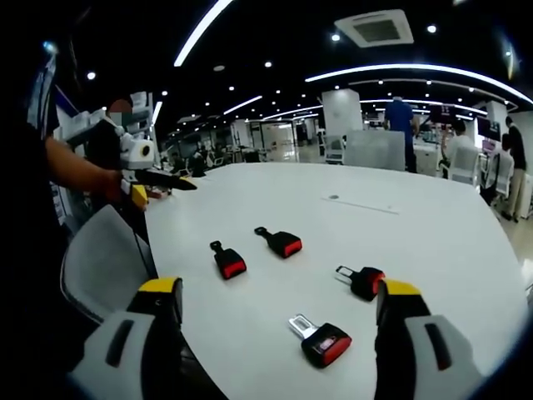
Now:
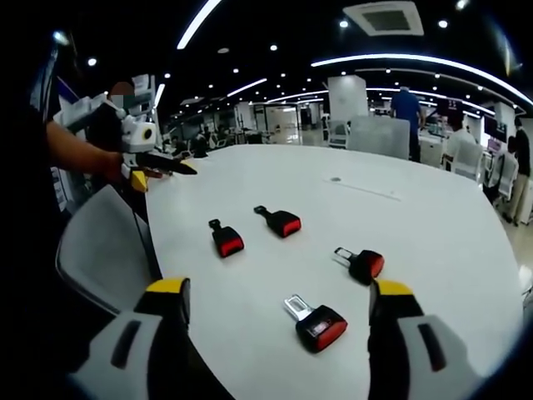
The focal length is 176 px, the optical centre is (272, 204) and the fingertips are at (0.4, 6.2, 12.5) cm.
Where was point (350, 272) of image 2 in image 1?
[352, 290]
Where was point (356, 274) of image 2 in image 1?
[358, 291]
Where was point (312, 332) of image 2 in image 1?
[318, 349]
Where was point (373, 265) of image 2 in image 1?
[374, 281]
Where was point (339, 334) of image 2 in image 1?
[344, 349]
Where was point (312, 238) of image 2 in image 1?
[313, 258]
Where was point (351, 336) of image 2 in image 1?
[356, 350]
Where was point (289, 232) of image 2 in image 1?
[290, 252]
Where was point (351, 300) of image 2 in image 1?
[354, 316]
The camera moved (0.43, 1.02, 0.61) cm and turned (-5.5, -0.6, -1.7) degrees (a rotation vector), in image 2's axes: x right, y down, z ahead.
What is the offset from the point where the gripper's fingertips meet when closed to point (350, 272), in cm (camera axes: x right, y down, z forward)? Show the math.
Same point in image 1: (352, 290)
Lens distortion: too large to triangulate
Depth by eye ≈ 24.1 cm
Right of the camera ≈ 12.1 cm
Down from the camera ≈ 10.6 cm
From the fingertips = (right, down, depth) - fingertips = (12.1, 10.6, 24.1) - (0.4, 6.2, 12.5) = (11.7, 4.4, 11.6) cm
Between the fingers? no
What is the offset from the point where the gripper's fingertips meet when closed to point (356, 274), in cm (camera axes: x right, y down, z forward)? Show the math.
Same point in image 1: (358, 291)
Lens distortion: too large to triangulate
Depth by eye ≈ 23.1 cm
Right of the camera ≈ 12.7 cm
Down from the camera ≈ 10.6 cm
From the fingertips = (right, down, depth) - fingertips = (12.7, 10.6, 23.1) - (0.4, 6.2, 12.5) = (12.3, 4.4, 10.6) cm
Between the fingers? no
